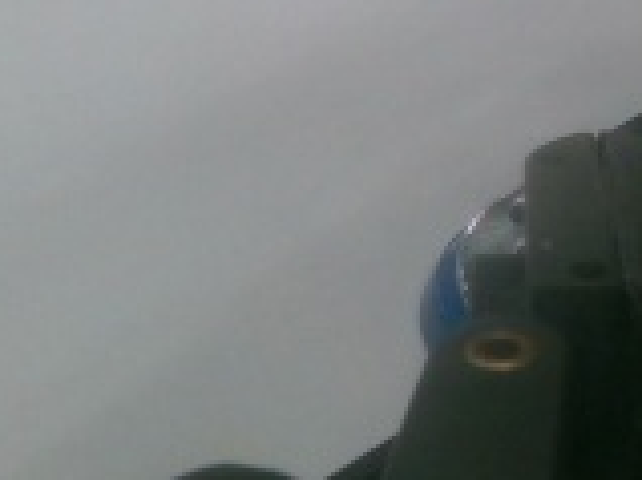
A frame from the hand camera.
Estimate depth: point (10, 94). 17.2 centimeters
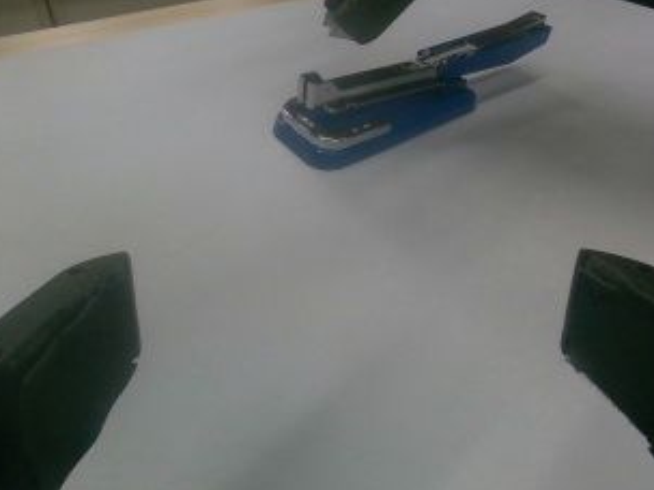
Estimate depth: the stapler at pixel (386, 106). 27.6 centimeters
